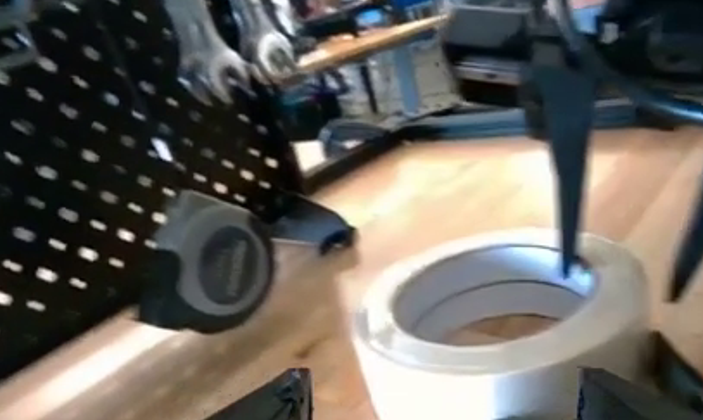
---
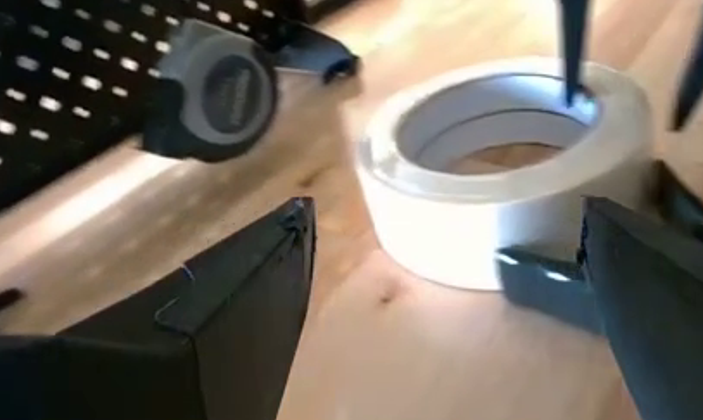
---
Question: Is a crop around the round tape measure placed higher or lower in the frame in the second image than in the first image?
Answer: higher

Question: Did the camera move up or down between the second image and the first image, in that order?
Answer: up

